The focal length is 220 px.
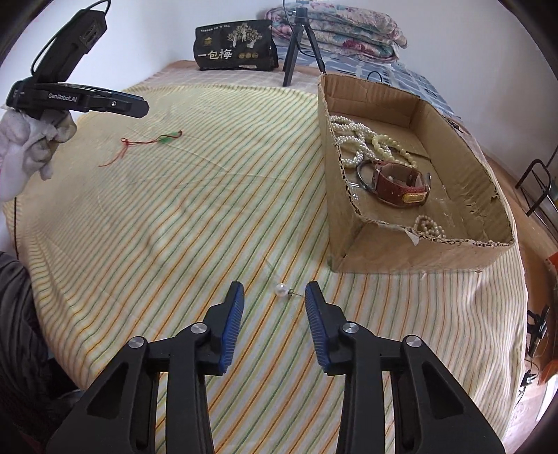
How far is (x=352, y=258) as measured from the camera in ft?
0.414

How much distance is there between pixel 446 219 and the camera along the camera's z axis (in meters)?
0.164

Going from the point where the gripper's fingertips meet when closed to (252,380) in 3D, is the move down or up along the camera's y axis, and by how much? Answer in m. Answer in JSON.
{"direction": "down", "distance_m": 0.051}

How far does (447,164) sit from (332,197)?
0.608 feet

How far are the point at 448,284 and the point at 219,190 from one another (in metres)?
0.220

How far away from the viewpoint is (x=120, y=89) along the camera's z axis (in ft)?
1.330

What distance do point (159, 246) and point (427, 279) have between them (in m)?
0.217

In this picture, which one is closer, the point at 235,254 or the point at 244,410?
the point at 244,410

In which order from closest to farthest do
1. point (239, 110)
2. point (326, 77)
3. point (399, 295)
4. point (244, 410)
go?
1. point (244, 410)
2. point (399, 295)
3. point (326, 77)
4. point (239, 110)

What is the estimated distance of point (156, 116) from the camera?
0.287 m

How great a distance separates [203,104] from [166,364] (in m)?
0.361

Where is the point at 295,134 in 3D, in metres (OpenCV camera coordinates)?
(0.025, -0.115, 0.235)

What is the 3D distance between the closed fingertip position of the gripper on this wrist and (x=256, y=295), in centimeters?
1.5

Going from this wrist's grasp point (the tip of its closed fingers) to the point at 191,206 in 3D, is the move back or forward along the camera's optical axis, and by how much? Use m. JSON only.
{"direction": "forward", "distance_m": 0.048}

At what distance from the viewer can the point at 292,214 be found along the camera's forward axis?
17.2 cm

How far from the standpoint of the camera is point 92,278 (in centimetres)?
13.4

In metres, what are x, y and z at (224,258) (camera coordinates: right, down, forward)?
(-0.036, 0.019, 0.150)

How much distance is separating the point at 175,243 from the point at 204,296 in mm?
51

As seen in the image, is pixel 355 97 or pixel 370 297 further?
pixel 355 97

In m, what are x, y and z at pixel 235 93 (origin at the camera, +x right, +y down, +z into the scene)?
(-0.069, -0.249, 0.324)

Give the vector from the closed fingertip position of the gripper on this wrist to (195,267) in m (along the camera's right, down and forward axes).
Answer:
(-0.058, -0.011, 0.017)

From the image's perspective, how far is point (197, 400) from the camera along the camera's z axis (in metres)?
0.043

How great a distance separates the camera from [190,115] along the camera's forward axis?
0.906 feet

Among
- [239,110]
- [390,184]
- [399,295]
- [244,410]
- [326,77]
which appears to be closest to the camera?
[244,410]

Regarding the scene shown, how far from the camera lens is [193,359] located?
5.9 centimetres

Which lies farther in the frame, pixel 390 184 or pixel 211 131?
pixel 211 131
